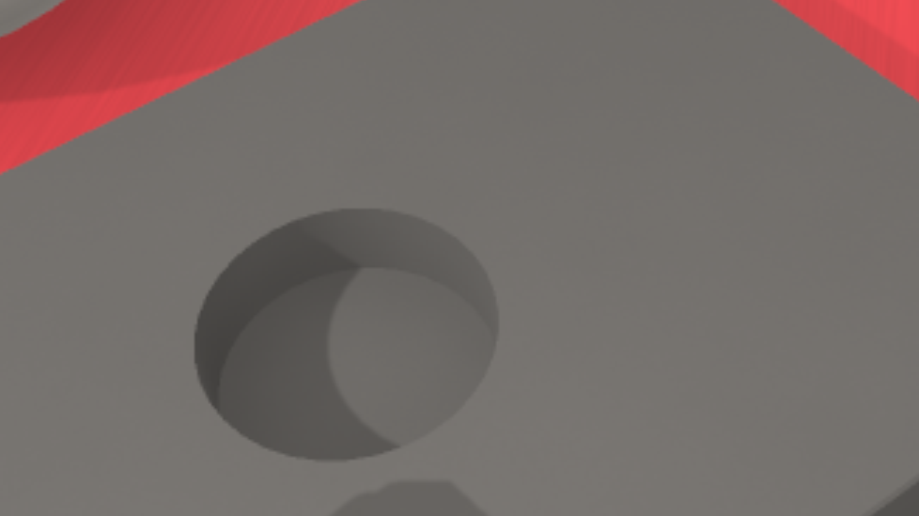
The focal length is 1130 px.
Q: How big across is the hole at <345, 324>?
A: 39 millimeters
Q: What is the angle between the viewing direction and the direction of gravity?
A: 39°
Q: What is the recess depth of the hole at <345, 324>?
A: 14 millimeters
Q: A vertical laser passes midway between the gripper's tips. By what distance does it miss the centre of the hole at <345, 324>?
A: 46 millimeters
